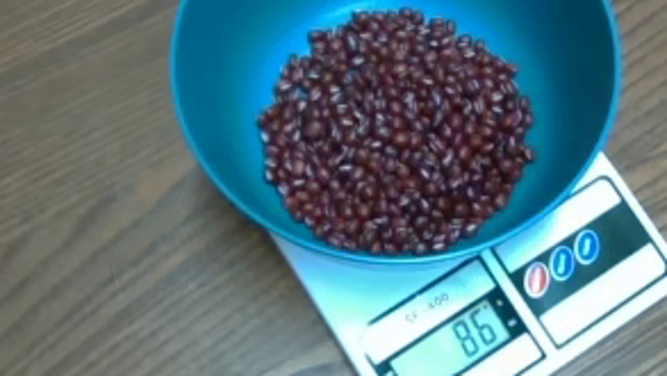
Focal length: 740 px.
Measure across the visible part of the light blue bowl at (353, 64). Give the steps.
Actual size ≈ 16.8 cm
Edges: (171, 64), (620, 64)
Apparent size = 620 - 171 = 449 px
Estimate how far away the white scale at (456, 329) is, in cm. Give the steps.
Actual size ≈ 15.1 cm
Edges: (347, 352), (622, 181)
Apparent size = √((622 - 347)² + (352 - 181)²) = 324 px
Depth = focal length × actual size / apparent size = 740 × 15.1 / 324 = 34.5 cm
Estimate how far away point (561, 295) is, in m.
0.337
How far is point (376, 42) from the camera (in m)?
0.340
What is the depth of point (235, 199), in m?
0.256
